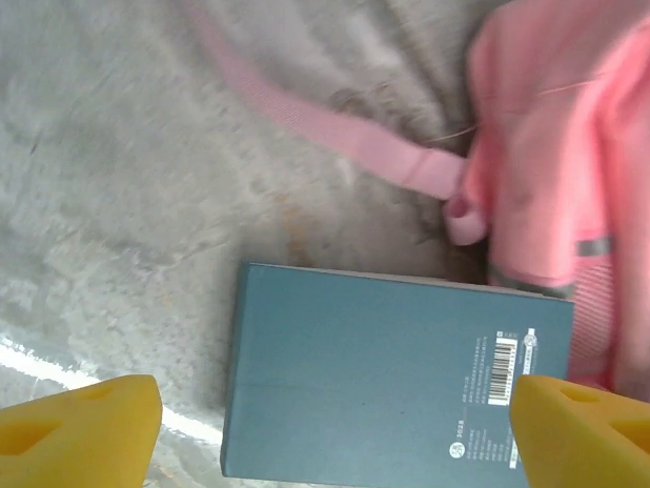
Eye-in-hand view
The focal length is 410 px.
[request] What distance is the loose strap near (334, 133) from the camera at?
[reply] 8.0 in.
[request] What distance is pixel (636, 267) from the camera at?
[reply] 7.5 in.
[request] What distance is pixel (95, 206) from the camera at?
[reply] 6.2 in.
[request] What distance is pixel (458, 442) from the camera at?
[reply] 7.2 in.
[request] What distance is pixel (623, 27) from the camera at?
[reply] 5.9 in.
